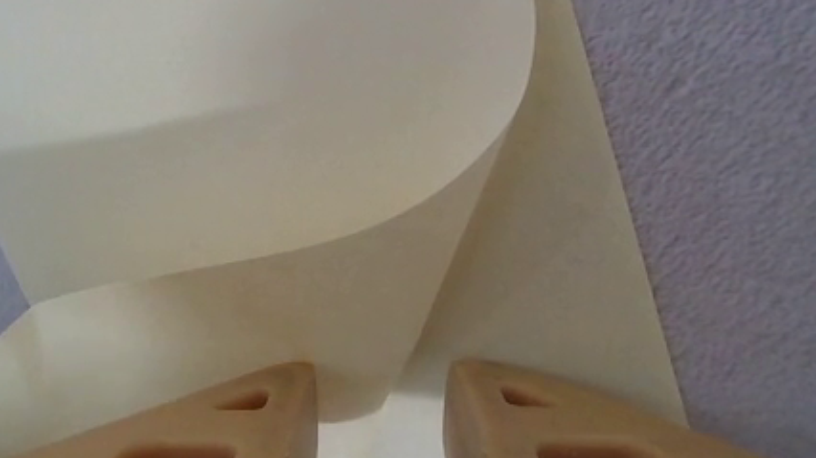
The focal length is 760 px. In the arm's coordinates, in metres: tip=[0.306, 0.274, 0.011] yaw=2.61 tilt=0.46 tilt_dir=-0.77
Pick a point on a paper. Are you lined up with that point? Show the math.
Paper: at (546, 290)
Going straight down, the gripper lands at: (398, 384)
Error right in the picture ~ 0.018 m
Error up in the picture ~ 0.019 m
Picture right, in the arm's axes = (cos(yaw), sin(yaw)) = (cos(2.61), sin(2.61)) = (-0.862, 0.507)
Picture up, in the arm's axes = (-sin(yaw), cos(yaw)) = (-0.507, -0.862)
Move = error right * picture right + error up * picture up = 0.018 * (-0.862, 0.507) + 0.019 * (-0.507, -0.862) = (-0.025, -0.007) m
Target = tip + move = (0.306, 0.274) + (-0.025, -0.007) = (0.281, 0.267) m
Length of the move = sqrt((-0.025)**2 + (-0.007)**2) = 0.026 m
Lined up (within 0.02 m)? 0.026 >= 0.02, so no
